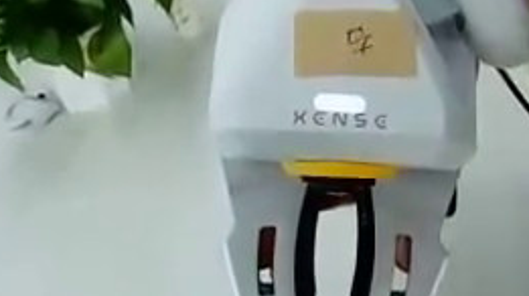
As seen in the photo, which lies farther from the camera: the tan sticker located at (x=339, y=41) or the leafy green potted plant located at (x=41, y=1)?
The leafy green potted plant is the more distant one.
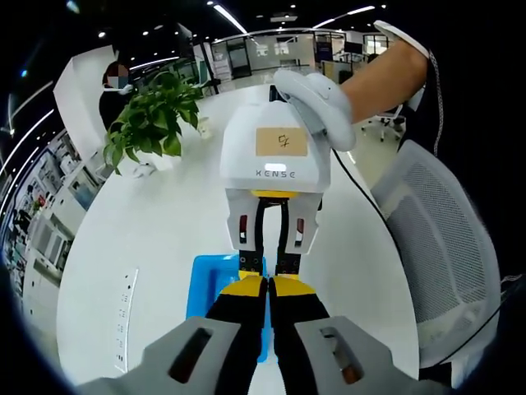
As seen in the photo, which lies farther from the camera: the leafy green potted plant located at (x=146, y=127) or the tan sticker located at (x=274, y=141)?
The leafy green potted plant is the more distant one.
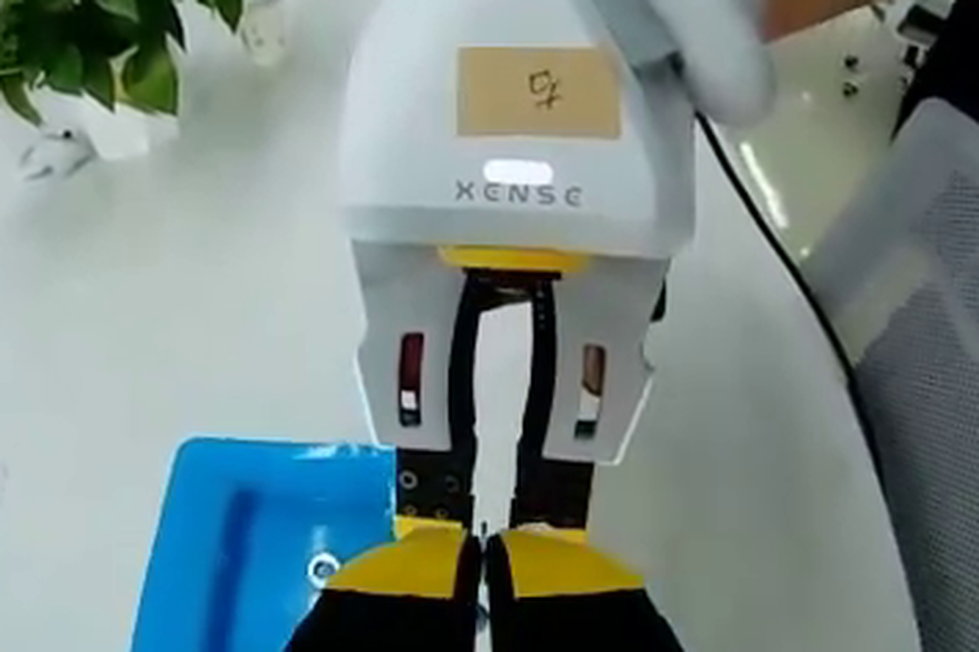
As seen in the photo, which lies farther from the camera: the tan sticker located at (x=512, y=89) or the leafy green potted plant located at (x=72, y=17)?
The leafy green potted plant is the more distant one.
